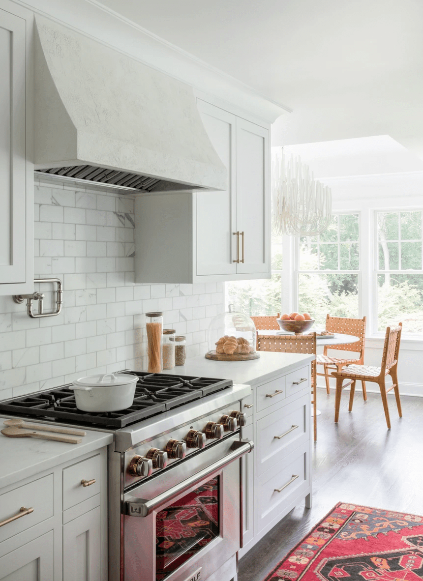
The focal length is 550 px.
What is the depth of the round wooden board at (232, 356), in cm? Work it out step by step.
Edge pixels: (204, 355), (259, 356)
Physical span ≈ 33.1 cm
Apparent span = √((259 − 204)² + (356 − 355)²) = 55 px
Distance = focal length × physical span ÷ apparent span = 550 × 33.1 ÷ 55 = 331.0 cm
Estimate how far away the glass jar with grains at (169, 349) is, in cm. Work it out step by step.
Edge pixels: (169, 329), (168, 369)
Physical span ≈ 22.0 cm
Apparent span = √((169 − 168)² + (369 − 329)²) = 40 px
Distance = focal length × physical span ÷ apparent span = 550 × 22.0 ÷ 40 = 302.5 cm
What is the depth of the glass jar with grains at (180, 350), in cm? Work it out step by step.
Edge pixels: (180, 335), (180, 365)
Physical span ≈ 17.2 cm
Apparent span = 365 − 335 = 30 px
Distance = focal length × physical span ÷ apparent span = 550 × 17.2 ÷ 30 = 315.3 cm
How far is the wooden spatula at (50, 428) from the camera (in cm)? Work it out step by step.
Edge pixels: (4, 420), (85, 435)
Physical span ≈ 27.8 cm
Apparent span = √((85 − 4)² + (435 − 420)²) = 82 px
Distance = focal length × physical span ÷ apparent span = 550 × 27.8 ÷ 82 = 186.5 cm
